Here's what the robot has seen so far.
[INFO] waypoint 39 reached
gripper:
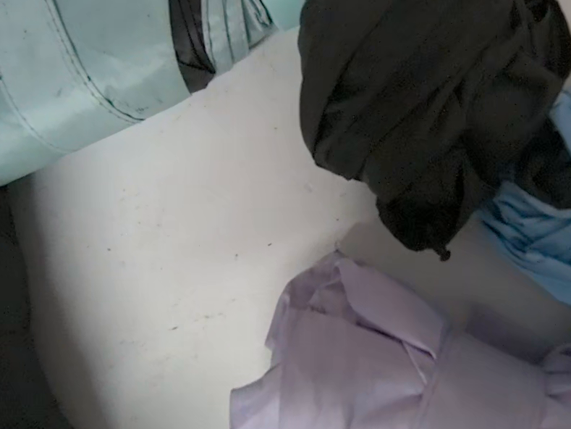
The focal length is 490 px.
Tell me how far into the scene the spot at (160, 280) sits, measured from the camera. about 211 millimetres
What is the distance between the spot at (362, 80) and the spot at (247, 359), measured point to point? about 116 millimetres
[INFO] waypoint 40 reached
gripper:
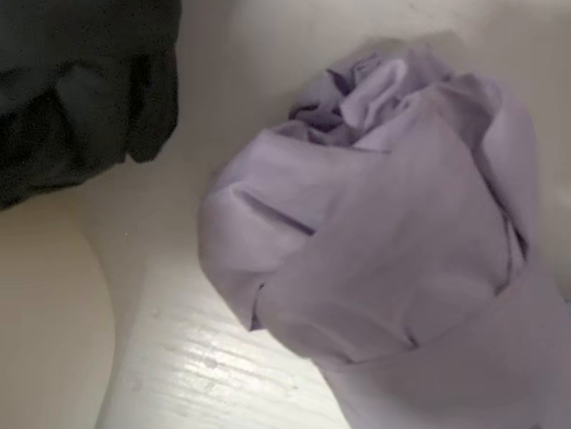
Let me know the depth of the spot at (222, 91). about 139 millimetres
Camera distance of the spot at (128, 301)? about 155 millimetres
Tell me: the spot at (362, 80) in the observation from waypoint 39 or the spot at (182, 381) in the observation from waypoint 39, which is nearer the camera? the spot at (362, 80) in the observation from waypoint 39
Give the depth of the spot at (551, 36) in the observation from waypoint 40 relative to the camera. about 126 millimetres
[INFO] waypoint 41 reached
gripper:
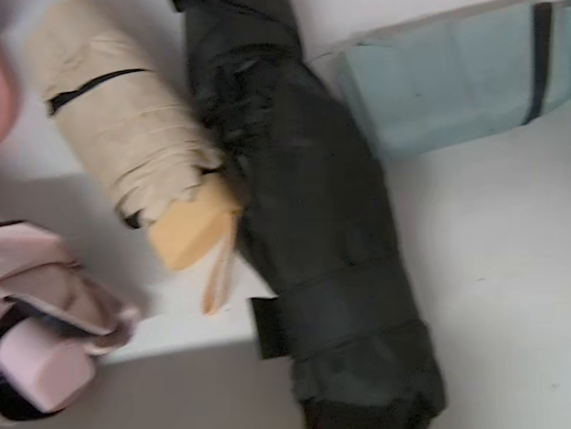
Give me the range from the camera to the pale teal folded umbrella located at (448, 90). about 255 millimetres
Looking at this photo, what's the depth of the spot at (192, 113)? about 294 millimetres
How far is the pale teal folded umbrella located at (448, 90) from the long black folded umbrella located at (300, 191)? about 99 millimetres
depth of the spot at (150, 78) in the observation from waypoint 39 about 187 millimetres
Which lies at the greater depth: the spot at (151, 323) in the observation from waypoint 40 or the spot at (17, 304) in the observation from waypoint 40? the spot at (151, 323) in the observation from waypoint 40
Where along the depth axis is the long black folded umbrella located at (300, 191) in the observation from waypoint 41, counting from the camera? about 238 millimetres
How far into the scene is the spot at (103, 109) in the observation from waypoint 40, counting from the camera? about 101 millimetres
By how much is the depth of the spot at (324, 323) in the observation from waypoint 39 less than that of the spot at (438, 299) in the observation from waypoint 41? 128 millimetres
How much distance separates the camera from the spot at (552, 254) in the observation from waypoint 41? about 250 millimetres
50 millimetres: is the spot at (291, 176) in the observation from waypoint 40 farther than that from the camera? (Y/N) Y
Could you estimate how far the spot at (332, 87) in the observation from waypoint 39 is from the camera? about 126 millimetres
